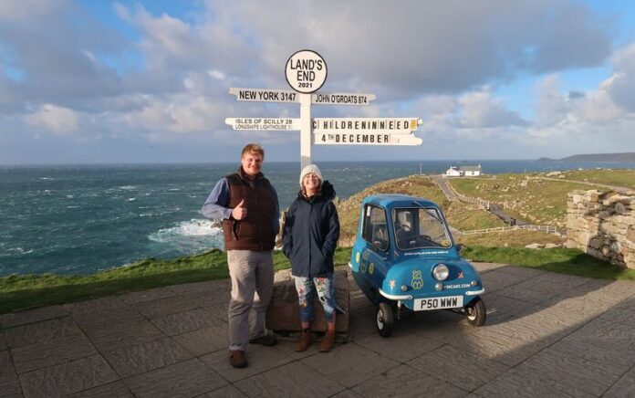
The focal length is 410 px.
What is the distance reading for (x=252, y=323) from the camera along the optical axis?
5.32m

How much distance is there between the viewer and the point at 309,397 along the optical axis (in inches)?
157

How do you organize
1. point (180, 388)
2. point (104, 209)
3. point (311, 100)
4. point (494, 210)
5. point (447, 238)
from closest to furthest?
point (180, 388) → point (447, 238) → point (311, 100) → point (494, 210) → point (104, 209)

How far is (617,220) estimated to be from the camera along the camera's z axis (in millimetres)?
9891

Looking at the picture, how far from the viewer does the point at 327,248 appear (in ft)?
16.3

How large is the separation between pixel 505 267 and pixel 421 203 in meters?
4.87

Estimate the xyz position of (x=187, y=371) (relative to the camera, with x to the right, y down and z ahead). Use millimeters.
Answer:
(-1449, 1927, 4516)

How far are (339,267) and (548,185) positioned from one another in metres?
51.0

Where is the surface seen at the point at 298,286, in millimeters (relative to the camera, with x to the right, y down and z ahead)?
(-237, 1103, 5129)

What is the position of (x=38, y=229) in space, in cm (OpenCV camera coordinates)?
(-3199, 351, 4650)

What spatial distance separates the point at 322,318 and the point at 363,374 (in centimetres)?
105

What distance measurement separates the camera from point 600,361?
479 cm

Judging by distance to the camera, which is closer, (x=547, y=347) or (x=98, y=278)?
(x=547, y=347)

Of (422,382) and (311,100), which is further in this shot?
(311,100)

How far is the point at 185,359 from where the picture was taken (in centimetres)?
483

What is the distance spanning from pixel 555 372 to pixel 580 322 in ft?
6.91

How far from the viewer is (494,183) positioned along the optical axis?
62281 millimetres

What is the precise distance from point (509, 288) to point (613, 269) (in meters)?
3.54

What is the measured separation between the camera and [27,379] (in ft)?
14.0

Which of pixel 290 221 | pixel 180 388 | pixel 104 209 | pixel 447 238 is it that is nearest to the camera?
pixel 180 388

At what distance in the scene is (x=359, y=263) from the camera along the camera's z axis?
22.4 feet

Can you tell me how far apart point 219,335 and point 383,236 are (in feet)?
9.20

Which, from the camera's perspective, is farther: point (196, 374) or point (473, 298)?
point (473, 298)
